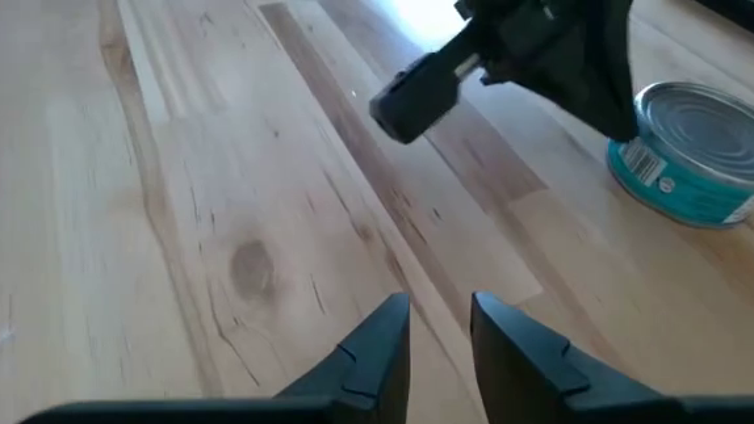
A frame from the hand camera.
Which gripper side, right or left, should face the lid for a sideways push, as the camera sees it?
right
Would the lid be on the left or right hand side of a person facing the camera head-on?
left
